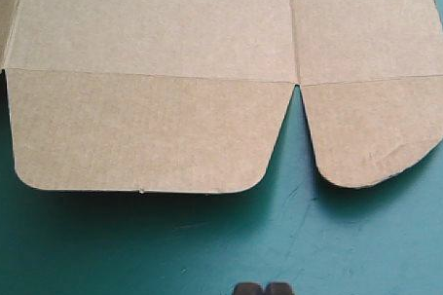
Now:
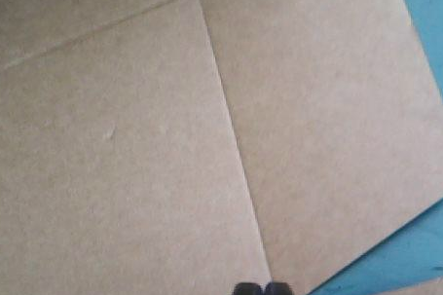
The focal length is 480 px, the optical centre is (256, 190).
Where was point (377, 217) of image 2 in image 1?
out of view
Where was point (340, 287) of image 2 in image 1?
out of view
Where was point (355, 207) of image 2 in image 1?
out of view
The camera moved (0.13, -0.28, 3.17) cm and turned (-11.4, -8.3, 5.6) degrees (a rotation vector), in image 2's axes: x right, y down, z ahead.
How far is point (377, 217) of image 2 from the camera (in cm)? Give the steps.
Same point in image 1: out of view, so can't triangulate
Estimated depth ≈ 22.3 cm
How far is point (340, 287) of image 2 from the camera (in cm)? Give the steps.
Same point in image 1: out of view, so can't triangulate
Estimated depth ≈ 22.0 cm
